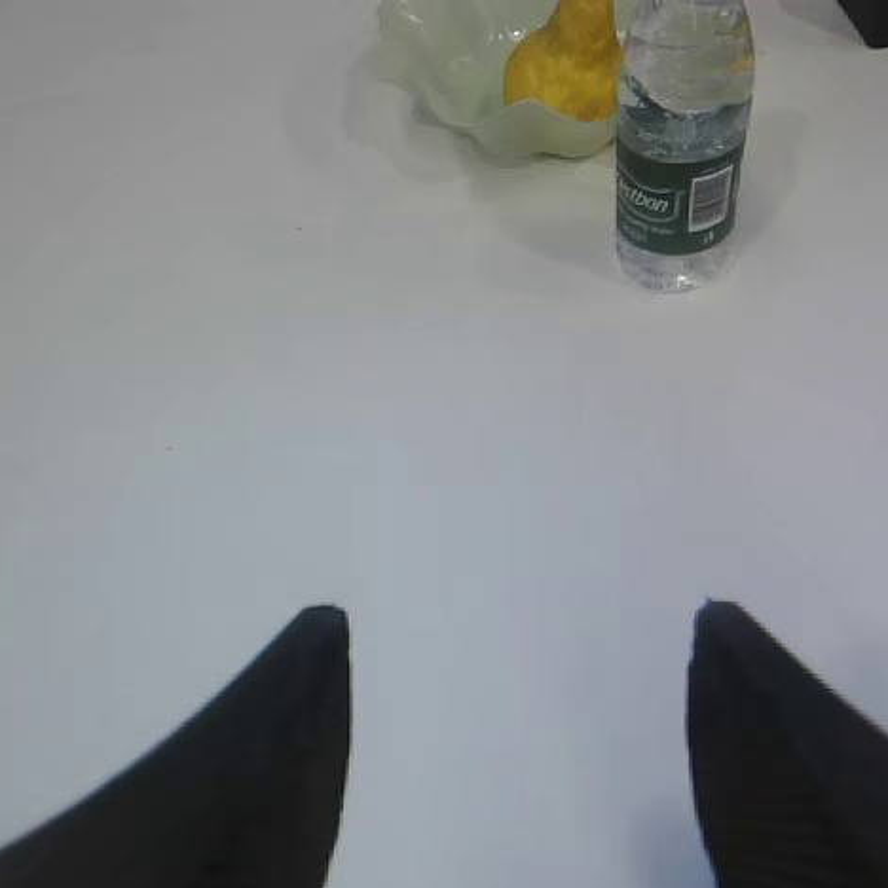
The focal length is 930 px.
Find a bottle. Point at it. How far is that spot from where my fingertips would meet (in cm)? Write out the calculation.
Where the fingertips would meet: at (517, 671), depth: about 12.0 cm
Bottle: at (682, 145), depth: about 40.4 cm
Ahead = object depth - fingertip depth = 40.4 - 12.0 = 28.4 cm
Right of the fingertips: about 7.6 cm
Down from the fingertips: about -15.3 cm
Total distance = sqrt(ahead^2 + right^2 + down^2) = sqrt(28.4^2 + 7.6^2 + (-15.3)^2) = 33.1 cm
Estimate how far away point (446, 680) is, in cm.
35.9
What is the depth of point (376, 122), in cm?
59.4
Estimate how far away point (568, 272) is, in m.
0.49
